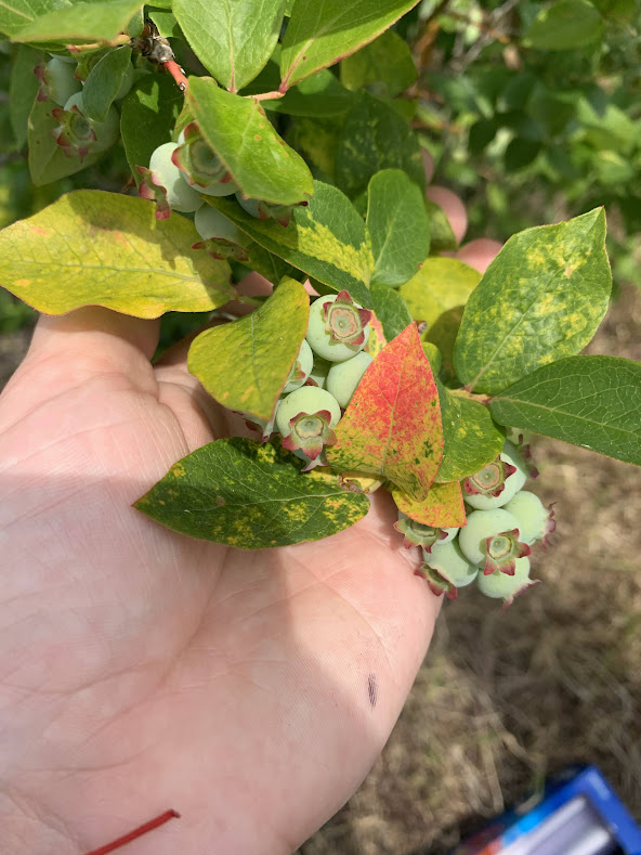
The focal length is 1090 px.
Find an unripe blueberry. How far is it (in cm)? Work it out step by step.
Position in the image: (167, 184)
Edge pixels: (153, 153), (180, 210)
Size in the image = sqrt((180 - 153)^2 + (210 - 153)^2) = 63 px
Real size: about 1.2 cm
Depth = focal length * real size / size in the image = 1090 * 1.2 / 63 = 20.8 cm
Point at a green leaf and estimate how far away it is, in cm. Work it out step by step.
Position in the image: (251, 497)
Edge pixels: (141, 497), (368, 506)
Size in the image = sqrt((368 - 141)^2 + (506 - 497)^2) = 227 px
Real size: about 4.4 cm
Depth = focal length * real size / size in the image = 1090 * 4.4 / 227 = 21.1 cm
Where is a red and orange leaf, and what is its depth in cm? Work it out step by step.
Position in the image: (393, 419)
Edge pixels: (387, 478), (410, 324)
Size in the image = sqrt((410 - 387)^2 + (478 - 324)^2) = 156 px
Real size: about 2.9 cm
Depth = focal length * real size / size in the image = 1090 * 2.9 / 156 = 20.3 cm
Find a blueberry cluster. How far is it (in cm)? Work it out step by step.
Position in the image: (322, 378)
Edge pixels: (296, 454), (350, 296)
Size in the image = sqrt((350 - 296)^2 + (454 - 296)^2) = 167 px
Real size: about 3.1 cm
Depth = focal length * real size / size in the image = 1090 * 3.1 / 167 = 20.2 cm
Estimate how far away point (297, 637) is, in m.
0.26
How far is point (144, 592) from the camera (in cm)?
23.3
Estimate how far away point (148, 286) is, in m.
0.21
